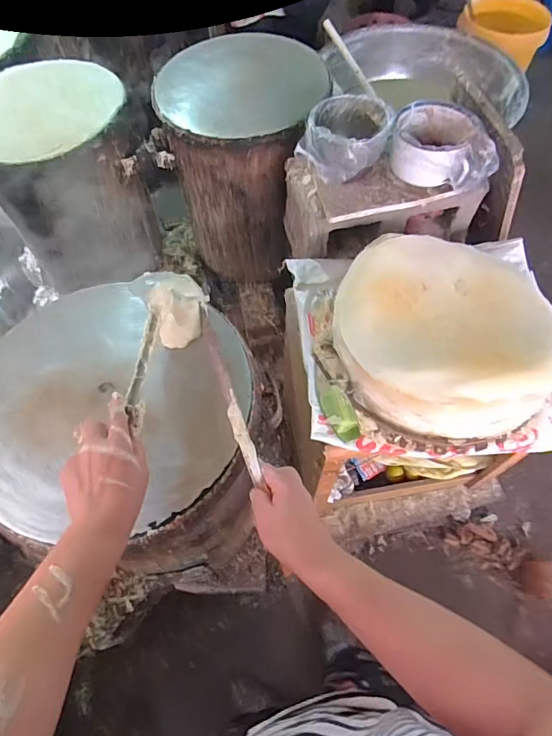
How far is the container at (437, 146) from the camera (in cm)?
86.6
